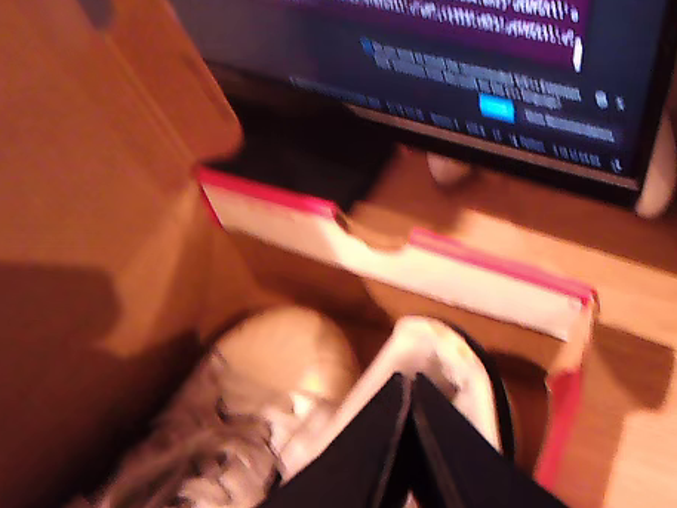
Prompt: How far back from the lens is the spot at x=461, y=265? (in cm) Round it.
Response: Roughly 29 cm.

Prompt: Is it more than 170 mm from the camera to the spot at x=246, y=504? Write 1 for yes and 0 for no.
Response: 1

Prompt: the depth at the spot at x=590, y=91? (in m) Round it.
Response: Roughly 0.26 m.

